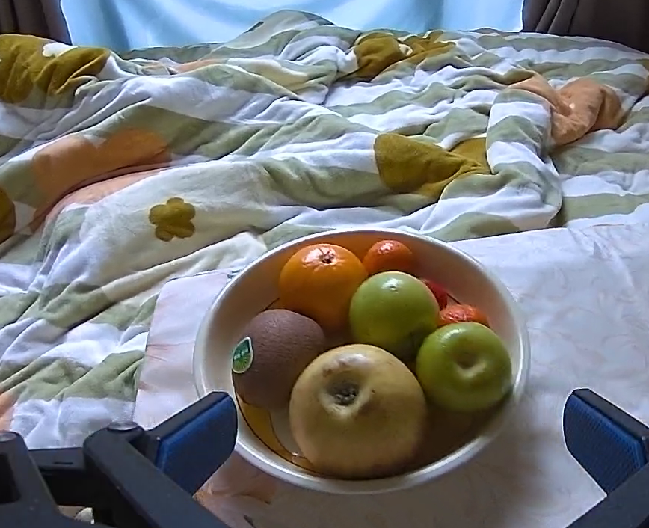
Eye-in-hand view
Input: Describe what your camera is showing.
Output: A white bowl of mixed fruit sits on a pale cloth between my gripper fingers, with a rumpled striped and flowered blanket behind it and a bright, pale blue curtained area at the back.
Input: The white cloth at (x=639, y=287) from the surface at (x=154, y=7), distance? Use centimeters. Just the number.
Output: 143.2
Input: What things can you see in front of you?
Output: I can see a bowl of assorted fruit, a pale cloth under it, a rumpled patterned blanket, curtains and my two gripper fingers.
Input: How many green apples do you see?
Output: There are two green apples.
